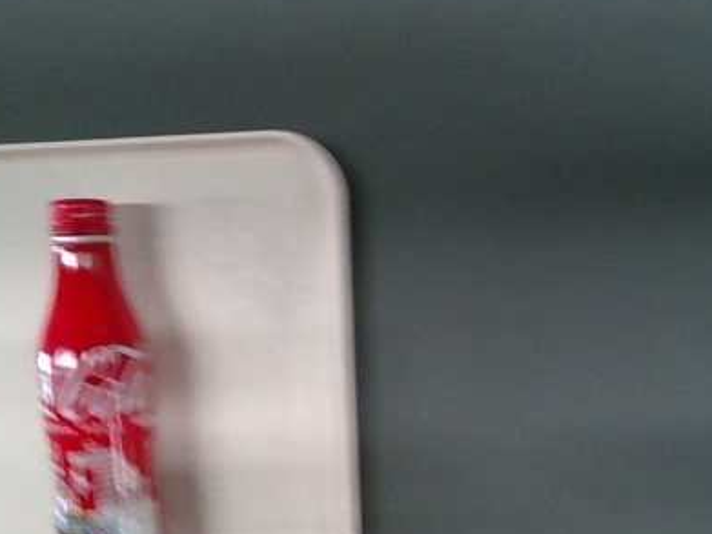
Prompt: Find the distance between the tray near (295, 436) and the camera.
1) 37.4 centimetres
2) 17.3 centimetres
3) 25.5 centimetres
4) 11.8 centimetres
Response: 1

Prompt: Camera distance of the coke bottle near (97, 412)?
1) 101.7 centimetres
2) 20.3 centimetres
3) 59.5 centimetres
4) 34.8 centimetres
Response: 4

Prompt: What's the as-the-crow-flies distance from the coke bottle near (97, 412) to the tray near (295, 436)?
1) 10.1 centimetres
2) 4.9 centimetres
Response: 1

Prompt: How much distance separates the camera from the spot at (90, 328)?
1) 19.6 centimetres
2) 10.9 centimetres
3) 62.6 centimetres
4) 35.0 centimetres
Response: 4

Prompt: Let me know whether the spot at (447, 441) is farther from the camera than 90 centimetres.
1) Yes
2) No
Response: 2

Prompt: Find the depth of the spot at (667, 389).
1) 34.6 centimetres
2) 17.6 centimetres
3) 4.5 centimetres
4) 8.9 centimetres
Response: 1

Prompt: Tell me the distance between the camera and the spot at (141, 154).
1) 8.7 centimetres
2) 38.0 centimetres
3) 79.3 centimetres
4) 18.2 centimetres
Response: 2

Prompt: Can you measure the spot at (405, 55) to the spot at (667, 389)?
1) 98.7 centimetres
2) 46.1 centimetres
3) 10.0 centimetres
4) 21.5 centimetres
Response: 4

